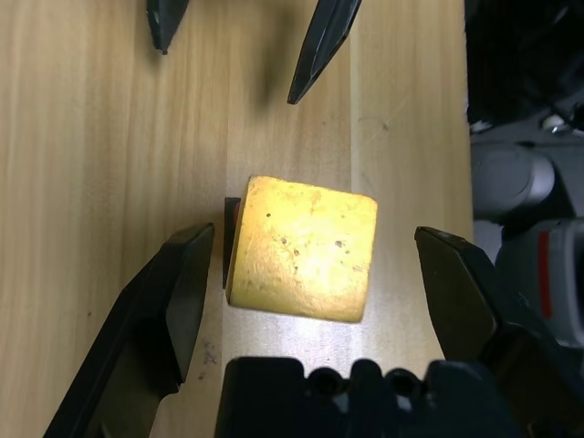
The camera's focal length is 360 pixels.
The yellow block at pixel 303,246 width? I need it in m. A rough figure will do.
Answer: 0.04 m.
What's the camera depth reading for the yellow block at pixel 303,246? I need it in m. A rough figure will do.
Answer: 0.10 m.
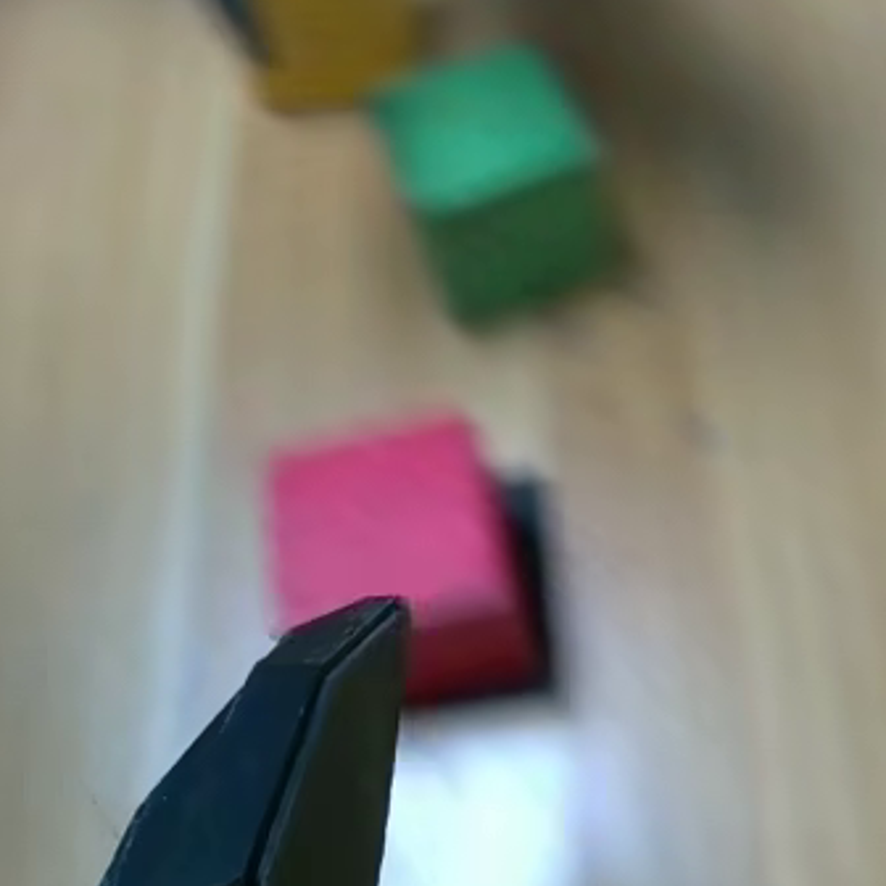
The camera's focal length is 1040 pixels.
The green block at pixel 491,146 width? I need it in m. A rough figure will do.
Answer: 0.04 m.
What's the camera depth reading for the yellow block at pixel 333,19? I need it in m. A rough figure will do.
Answer: 0.26 m.
